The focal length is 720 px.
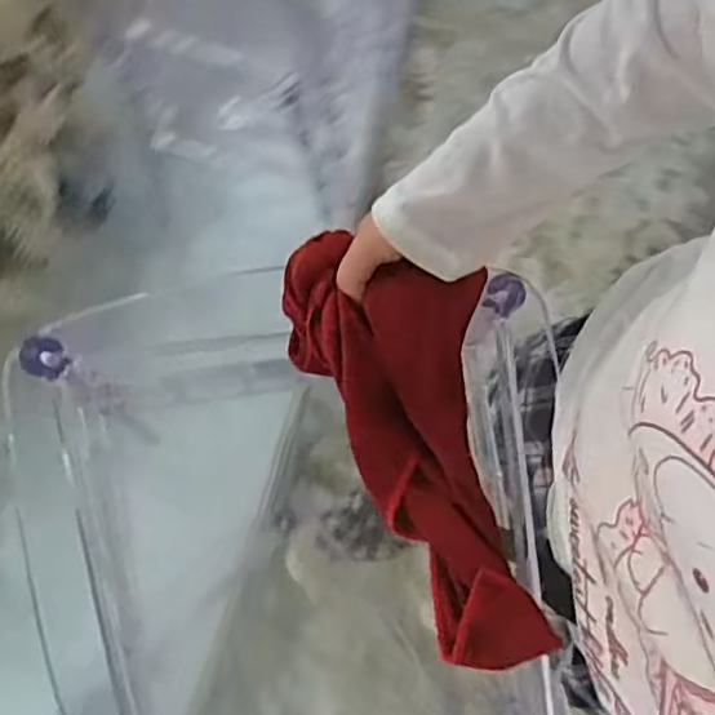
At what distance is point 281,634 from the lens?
1246 millimetres

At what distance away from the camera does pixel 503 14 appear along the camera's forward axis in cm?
172.7

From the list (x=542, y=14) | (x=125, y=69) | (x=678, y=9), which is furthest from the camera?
(x=542, y=14)

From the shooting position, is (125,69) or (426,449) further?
(125,69)

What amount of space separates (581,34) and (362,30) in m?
0.97

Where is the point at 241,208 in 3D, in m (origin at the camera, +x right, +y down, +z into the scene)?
(-0.245, -0.316, 1.531)

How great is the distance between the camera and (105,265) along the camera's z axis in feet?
4.62

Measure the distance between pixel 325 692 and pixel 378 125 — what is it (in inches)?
47.12

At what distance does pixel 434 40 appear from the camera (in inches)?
68.24

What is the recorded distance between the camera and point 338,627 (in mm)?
1258

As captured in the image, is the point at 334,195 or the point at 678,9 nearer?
the point at 678,9

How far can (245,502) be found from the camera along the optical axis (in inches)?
47.54

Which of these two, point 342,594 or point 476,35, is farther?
point 476,35

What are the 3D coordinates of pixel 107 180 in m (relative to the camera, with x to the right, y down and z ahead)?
(-0.492, -0.349, 1.421)

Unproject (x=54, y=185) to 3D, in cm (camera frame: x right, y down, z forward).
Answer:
(-57.6, -32.8, 137.5)

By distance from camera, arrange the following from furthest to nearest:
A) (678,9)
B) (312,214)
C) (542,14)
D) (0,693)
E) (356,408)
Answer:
(542,14), (312,214), (0,693), (356,408), (678,9)

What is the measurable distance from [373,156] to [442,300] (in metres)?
1.32

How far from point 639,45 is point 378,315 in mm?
209

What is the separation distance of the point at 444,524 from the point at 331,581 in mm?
808

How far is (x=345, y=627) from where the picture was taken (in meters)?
1.26

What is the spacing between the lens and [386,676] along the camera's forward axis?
1283 millimetres

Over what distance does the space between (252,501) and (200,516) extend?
3.48 inches

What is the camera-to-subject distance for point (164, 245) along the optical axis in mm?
1557
